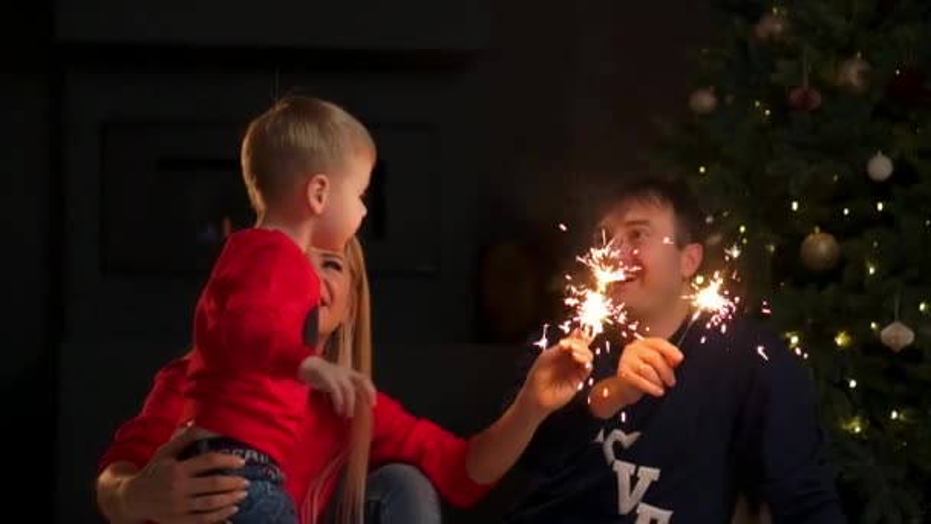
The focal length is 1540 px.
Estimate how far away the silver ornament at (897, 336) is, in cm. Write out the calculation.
Opposite edges: (884, 326), (910, 345)
Physical size: about 6.0 cm
Size in pixels = sqrt((910 - 884)^2 + (345 - 326)^2) = 32 px
Distance = focal length * physical size / size in pixels = 1540 * 6.0 / 32 = 288.8 cm
